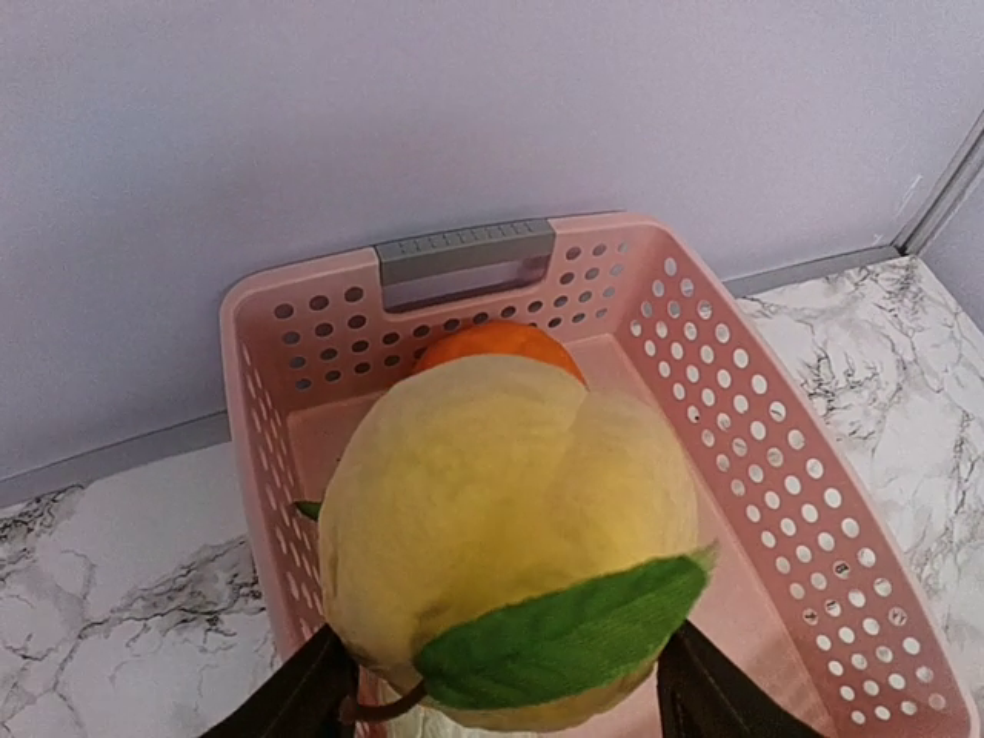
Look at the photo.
the yellow fruit at (494, 485) z-depth: 7.0cm.
TCP to the grey handle at (408, 260) along tool axis: 14.5cm.
gripper-frame up/down to the grey handle at (408, 260): 4.5cm up.
in-hand camera vertical offset from the gripper axis to the yellow fruit at (494, 485): 4.5cm up.
the grey handle at (408, 260) side-to-side offset from the jaws: 4.0cm left.
